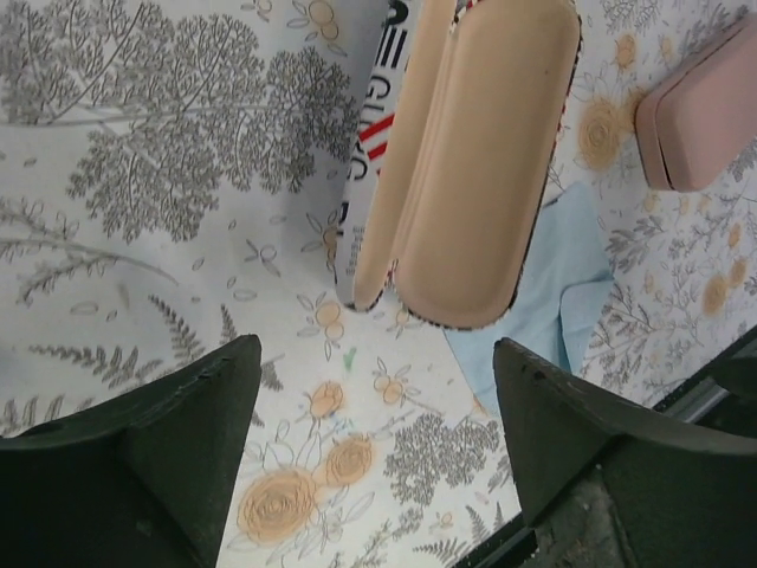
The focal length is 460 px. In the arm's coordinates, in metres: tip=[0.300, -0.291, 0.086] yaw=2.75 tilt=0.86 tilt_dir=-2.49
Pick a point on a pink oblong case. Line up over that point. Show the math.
Pink oblong case: at (698, 107)
Going straight down, the gripper lands at: (293, 307)
Error right in the image ≈ 0.263 m
Error up in the image ≈ 0.116 m
Image right, in the arm's axes = (cos(yaw), sin(yaw)) = (cos(2.75), sin(2.75)) = (-0.924, 0.382)
Image up, in the arm's axes = (-sin(yaw), cos(yaw)) = (-0.382, -0.924)
Move = error right * image right + error up * image up = 0.263 * (-0.924, 0.382) + 0.116 * (-0.382, -0.924) = (-0.287, -0.007) m
Target = tip + move = (0.300, -0.291) + (-0.287, -0.007) = (0.013, -0.298) m
Distance to move = sqrt((-0.287)^2 + (-0.007)^2) = 0.287 m
Lined up to begin with (within 0.02 m)? 0.287 >= 0.02, so no
